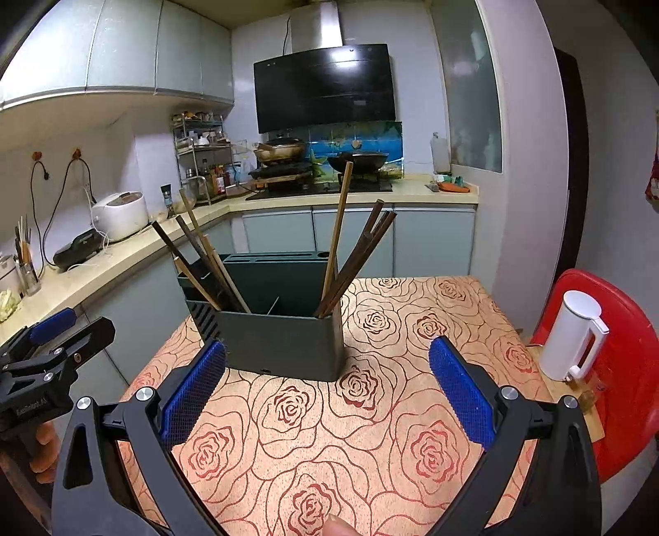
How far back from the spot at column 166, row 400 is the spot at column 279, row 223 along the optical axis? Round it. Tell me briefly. Just about 111 cm.
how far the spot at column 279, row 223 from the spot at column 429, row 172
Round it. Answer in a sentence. It's about 99 cm.
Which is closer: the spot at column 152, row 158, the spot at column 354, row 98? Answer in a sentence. The spot at column 152, row 158 is nearer.
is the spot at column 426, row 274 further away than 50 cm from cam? Yes.
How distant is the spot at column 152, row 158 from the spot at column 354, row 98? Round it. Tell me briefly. Around 118 cm, point to point.
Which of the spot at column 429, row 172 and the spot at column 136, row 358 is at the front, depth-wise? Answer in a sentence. The spot at column 136, row 358 is closer.
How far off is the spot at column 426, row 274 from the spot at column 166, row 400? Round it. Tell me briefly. Approximately 120 cm.
